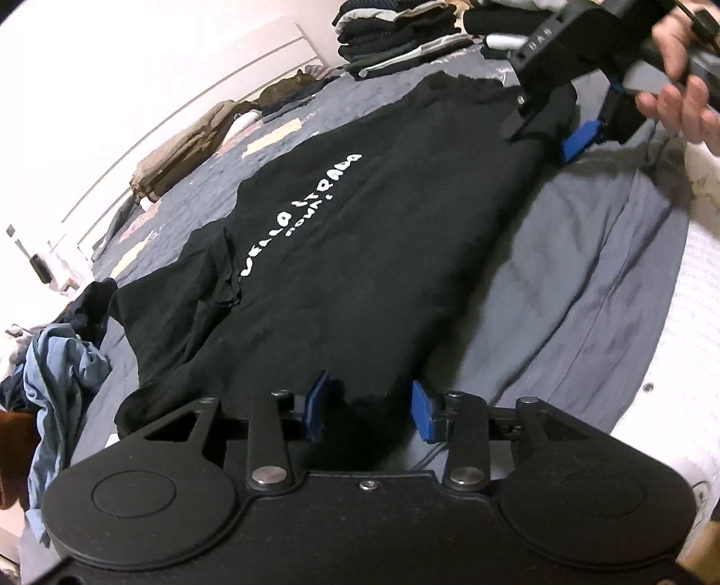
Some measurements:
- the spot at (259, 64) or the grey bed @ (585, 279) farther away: the spot at (259, 64)
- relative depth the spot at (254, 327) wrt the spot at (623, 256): 7 cm
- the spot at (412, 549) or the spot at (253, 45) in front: the spot at (412, 549)
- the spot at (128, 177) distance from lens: 135 cm
